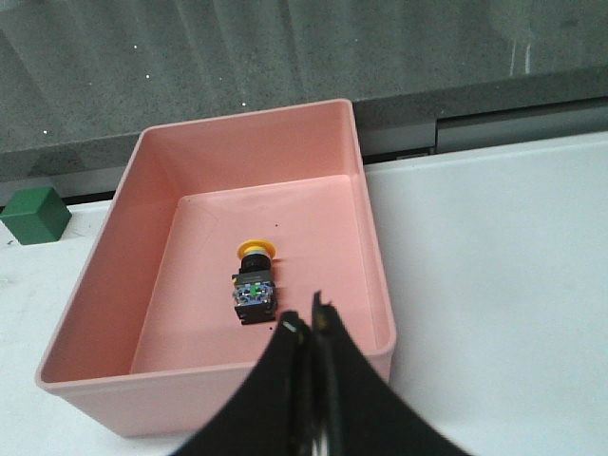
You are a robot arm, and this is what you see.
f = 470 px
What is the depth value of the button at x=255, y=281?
431 millimeters from the camera.
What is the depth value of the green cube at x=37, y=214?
546 millimeters from the camera.
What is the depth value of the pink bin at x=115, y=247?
426 millimeters from the camera.
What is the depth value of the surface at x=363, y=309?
427 millimeters from the camera.
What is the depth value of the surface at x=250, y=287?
428 millimeters from the camera.
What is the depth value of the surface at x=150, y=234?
497 millimeters from the camera.
